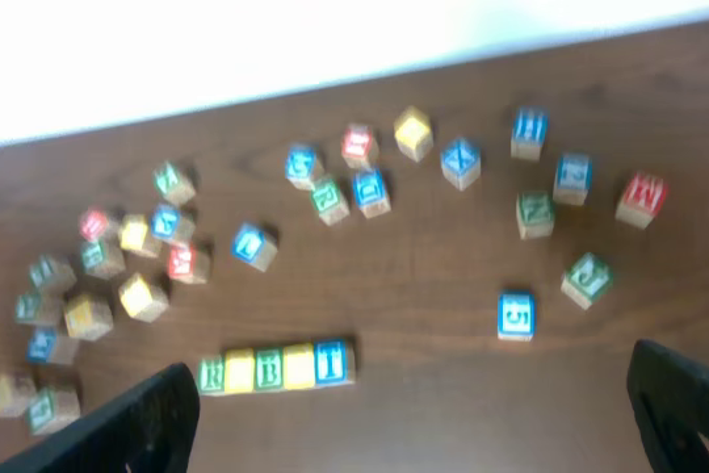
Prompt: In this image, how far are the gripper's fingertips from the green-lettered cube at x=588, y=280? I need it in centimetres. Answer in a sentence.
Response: The gap from the gripper tips to the green-lettered cube at x=588, y=280 is around 32.1 cm.

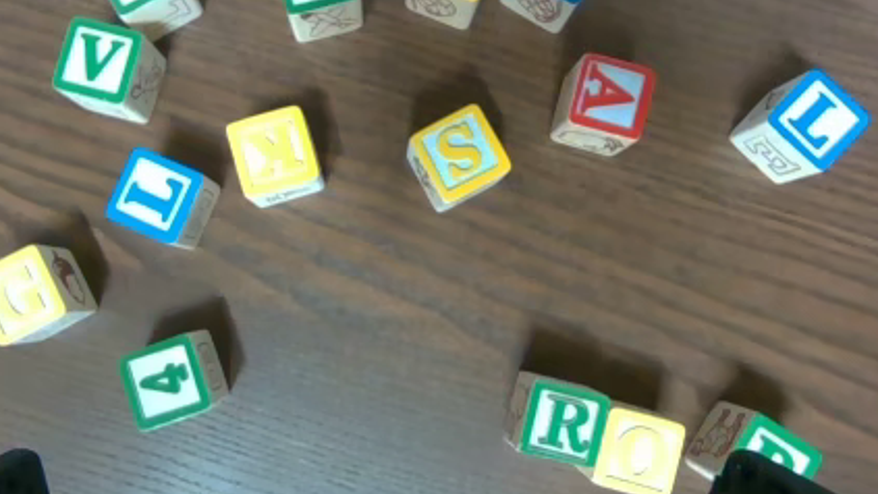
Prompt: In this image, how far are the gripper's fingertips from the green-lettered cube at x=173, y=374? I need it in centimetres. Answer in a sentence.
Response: The gap from the gripper tips to the green-lettered cube at x=173, y=374 is around 17.6 cm.

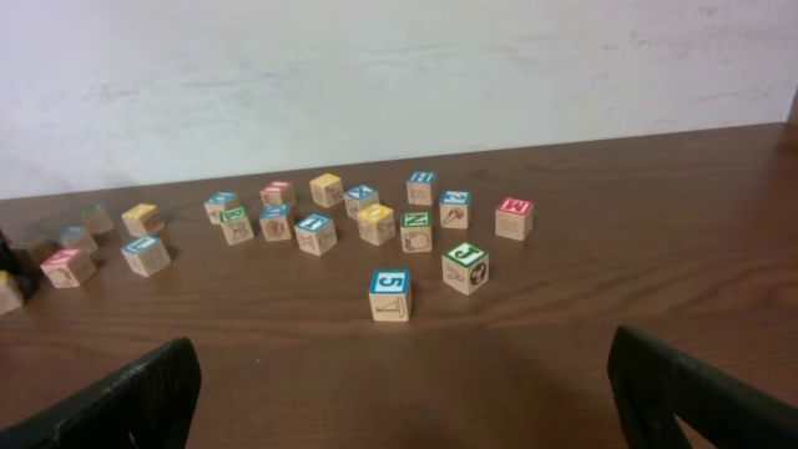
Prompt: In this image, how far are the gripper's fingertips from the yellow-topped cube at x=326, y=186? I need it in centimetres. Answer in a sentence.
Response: The gap from the gripper tips to the yellow-topped cube at x=326, y=186 is around 41.9 cm.

